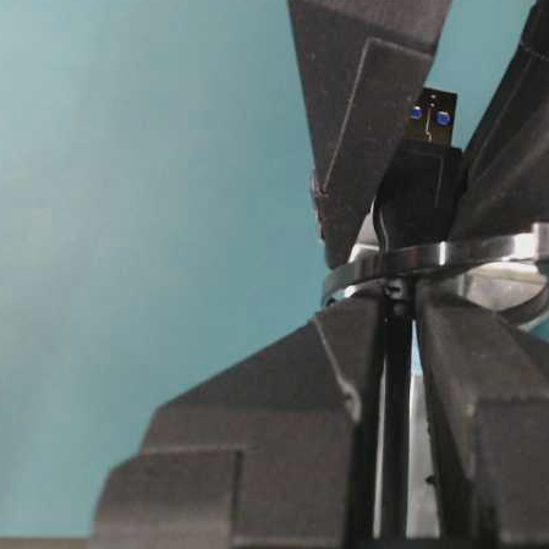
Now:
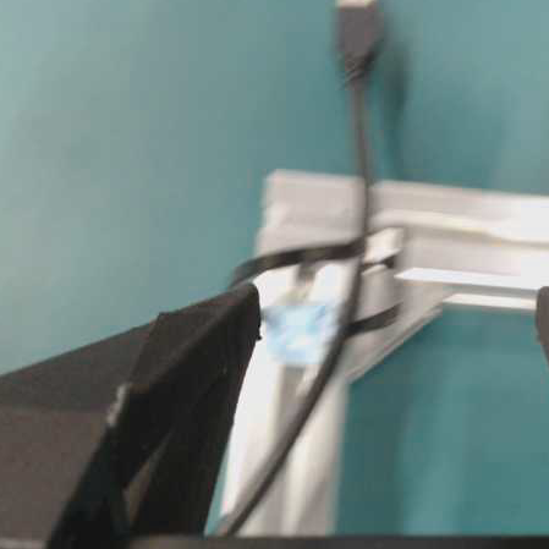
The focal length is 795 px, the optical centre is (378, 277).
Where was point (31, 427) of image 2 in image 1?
on the gripper
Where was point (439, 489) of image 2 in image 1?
hidden
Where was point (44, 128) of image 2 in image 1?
[81, 63]
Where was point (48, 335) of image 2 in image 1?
[82, 310]
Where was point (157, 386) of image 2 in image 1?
on the gripper
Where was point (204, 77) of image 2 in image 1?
[270, 9]
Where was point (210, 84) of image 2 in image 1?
[277, 18]
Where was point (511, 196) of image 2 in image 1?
out of view
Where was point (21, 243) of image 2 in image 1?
[52, 199]
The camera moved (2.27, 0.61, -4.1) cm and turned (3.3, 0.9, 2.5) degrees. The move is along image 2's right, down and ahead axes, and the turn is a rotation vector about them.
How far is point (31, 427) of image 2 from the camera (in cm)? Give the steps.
Match in image 1: it moves with the camera, so can't triangulate
Depth ≈ 7.8 cm
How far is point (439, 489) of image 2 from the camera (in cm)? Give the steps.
Match in image 1: hidden, so can't triangulate
Depth ≈ 24.8 cm
